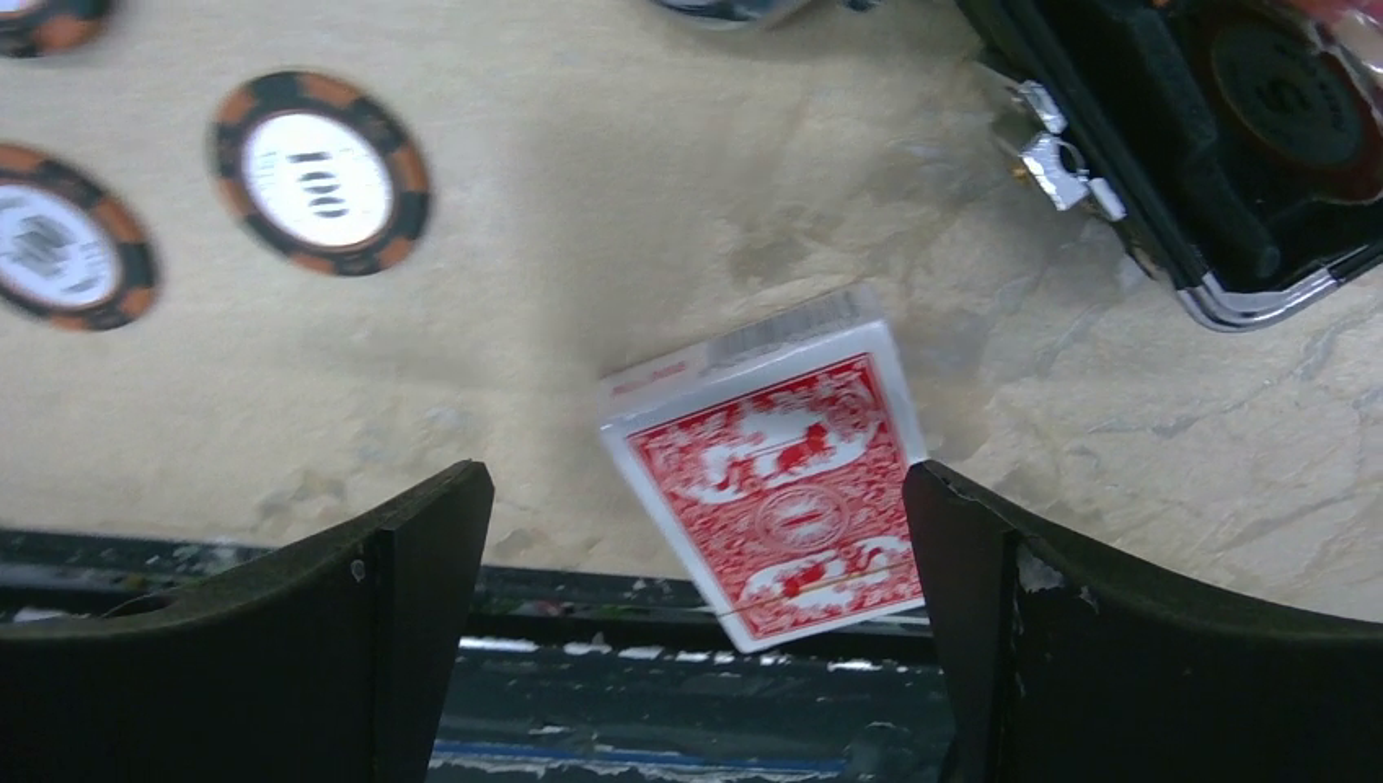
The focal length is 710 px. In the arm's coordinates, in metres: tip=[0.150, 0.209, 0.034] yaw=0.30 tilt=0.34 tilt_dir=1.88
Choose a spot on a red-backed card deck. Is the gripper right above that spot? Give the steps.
Red-backed card deck: at (767, 483)
Where the gripper would land: (697, 449)
Error right in the picture ≈ 0.016 m
Error up in the picture ≈ -0.010 m
Picture right, in the arm's axes = (cos(yaw), sin(yaw)) = (cos(0.30), sin(0.30)) = (0.955, 0.296)
Picture up, in the arm's axes = (-sin(yaw), cos(yaw)) = (-0.296, 0.955)
Move = error right · picture right + error up · picture up = 0.016 · (0.955, 0.296) + (-0.010) · (-0.296, 0.955) = (0.018, -0.005) m
New position = tip + move = (0.150, 0.209) + (0.018, -0.005) = (0.168, 0.204) m
Distance to move = √(0.018² + (-0.005)²) = 0.019 m
Lined up (within 0.02 m)? 0.019 < 0.02, so yes
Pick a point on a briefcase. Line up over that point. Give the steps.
Briefcase: at (1142, 204)
Where the gripper would land: (697, 449)
Error right in the picture ≈ 0.067 m
Error up in the picture ≈ 0.061 m
Picture right, in the arm's axes = (cos(yaw), sin(yaw)) = (cos(0.30), sin(0.30)) = (0.955, 0.296)
Picture up, in the arm's axes = (-sin(yaw), cos(yaw)) = (-0.296, 0.955)
Move = error right · picture right + error up · picture up = 0.067 · (0.955, 0.296) + 0.061 · (-0.296, 0.955) = (0.046, 0.078) m
New position = tip + move = (0.150, 0.209) + (0.046, 0.078) = (0.196, 0.287) m
Distance to move = √(0.046² + 0.078²) = 0.091 m
Lined up before the move (within 0.02 m)? 0.091 ≥ 0.02, so no
